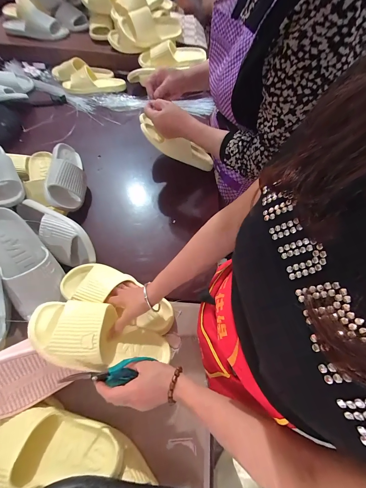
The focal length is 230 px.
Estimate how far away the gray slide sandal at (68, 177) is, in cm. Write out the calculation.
Endpoints: (73, 148), (57, 208)
Actual size ≈ 18.0 cm
Size in the image = sqrt((73 - 57)^2 + (208 - 148)^2) = 62 px
Distance from the camera = focal length * actual size / size in the image = 230 * 18.0 / 62 = 66.8 cm
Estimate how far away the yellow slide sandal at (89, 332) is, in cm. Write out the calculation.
Endpoints: (27, 330), (168, 344)
Actual size ≈ 25.4 cm
Size in the image = sqrt((168 - 27)^2 + (344 - 330)^2) = 142 px
Distance from the camera = focal length * actual size / size in the image = 230 * 25.4 / 142 = 41.1 cm
